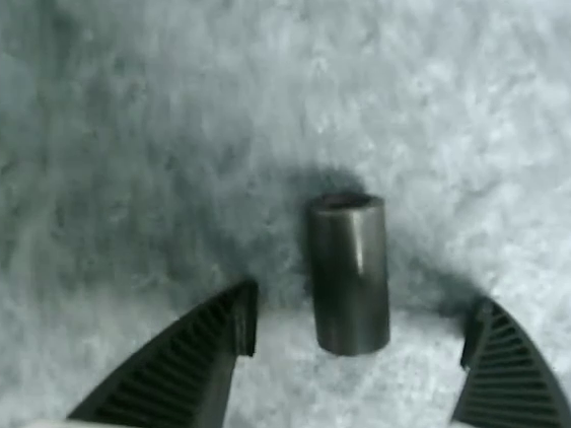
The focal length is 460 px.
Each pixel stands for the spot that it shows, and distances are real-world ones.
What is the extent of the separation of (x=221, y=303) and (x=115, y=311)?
31 mm

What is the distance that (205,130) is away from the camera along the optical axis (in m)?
0.107

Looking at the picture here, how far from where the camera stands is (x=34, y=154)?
0.111m

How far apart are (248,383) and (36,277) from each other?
63mm

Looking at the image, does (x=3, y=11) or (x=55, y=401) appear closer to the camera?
(x=3, y=11)

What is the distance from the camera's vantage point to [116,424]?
78 millimetres

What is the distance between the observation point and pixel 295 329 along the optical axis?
0.120 metres

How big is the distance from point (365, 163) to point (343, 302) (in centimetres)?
3.3

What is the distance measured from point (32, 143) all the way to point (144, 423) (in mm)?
71

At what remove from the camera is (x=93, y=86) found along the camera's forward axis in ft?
0.348

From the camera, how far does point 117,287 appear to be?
120 mm

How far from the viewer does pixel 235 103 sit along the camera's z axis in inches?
4.12

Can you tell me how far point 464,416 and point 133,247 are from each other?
0.272 ft

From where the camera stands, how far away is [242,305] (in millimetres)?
109

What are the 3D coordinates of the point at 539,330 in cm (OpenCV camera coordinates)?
(6.4, 2.9, 11.6)

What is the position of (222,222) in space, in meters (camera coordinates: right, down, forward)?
(-0.016, 0.002, 0.113)

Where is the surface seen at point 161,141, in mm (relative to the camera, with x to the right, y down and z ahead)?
(-29, -17, 108)

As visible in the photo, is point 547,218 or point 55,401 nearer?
point 547,218

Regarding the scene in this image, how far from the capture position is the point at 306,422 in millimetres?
127

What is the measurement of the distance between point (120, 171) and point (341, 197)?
54 mm

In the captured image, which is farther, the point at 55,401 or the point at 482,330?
the point at 55,401
